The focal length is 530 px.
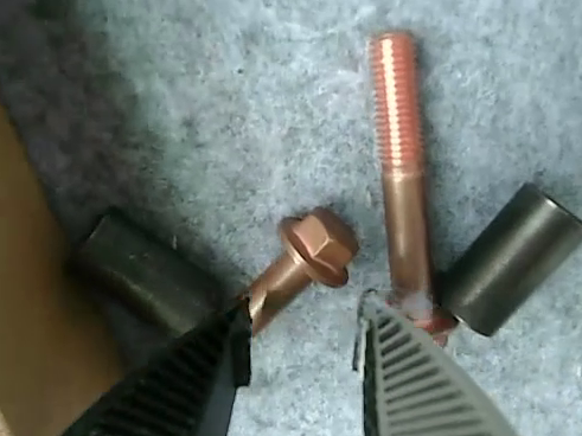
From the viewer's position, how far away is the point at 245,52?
11.4cm

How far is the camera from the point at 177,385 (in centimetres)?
10.0

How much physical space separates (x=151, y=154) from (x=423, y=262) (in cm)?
6.8

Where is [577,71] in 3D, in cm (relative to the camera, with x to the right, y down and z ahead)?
(6.2, -3.2, 11.9)

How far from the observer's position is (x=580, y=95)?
121 mm

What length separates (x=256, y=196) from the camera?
126 mm

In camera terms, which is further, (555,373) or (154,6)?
(555,373)

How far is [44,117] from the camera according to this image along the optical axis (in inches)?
4.61

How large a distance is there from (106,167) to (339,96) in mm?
55

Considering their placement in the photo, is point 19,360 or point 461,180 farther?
point 461,180

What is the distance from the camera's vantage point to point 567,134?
12.4 cm

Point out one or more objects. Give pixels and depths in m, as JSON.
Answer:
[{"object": "longer copper threaded bolt", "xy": [398, 162], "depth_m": 0.115}, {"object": "copper hex-headed short bolt", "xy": [311, 251], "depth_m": 0.117}, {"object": "dark metal sleeve", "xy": [139, 275], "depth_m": 0.118}]

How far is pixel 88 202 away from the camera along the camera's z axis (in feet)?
0.410

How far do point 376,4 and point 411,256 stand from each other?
5.5 centimetres

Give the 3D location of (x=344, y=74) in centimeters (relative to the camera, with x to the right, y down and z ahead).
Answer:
(1.1, -3.1, 11.6)

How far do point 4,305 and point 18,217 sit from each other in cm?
2.1

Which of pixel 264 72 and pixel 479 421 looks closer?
pixel 479 421

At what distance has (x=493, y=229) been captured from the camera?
12.3cm
